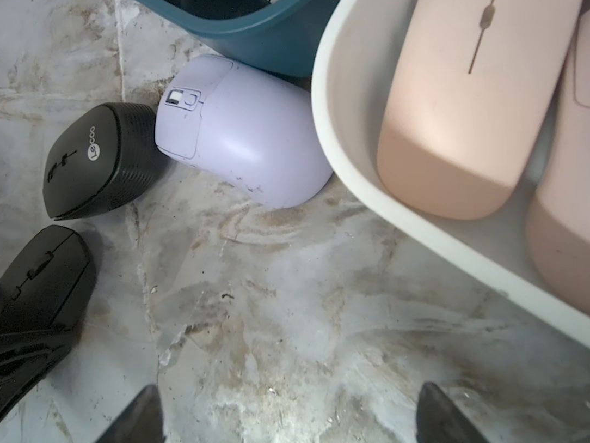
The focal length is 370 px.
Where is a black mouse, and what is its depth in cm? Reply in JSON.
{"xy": [104, 163], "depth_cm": 20.9}
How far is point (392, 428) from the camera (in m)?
0.154
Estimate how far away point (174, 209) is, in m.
0.221
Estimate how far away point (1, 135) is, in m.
0.304
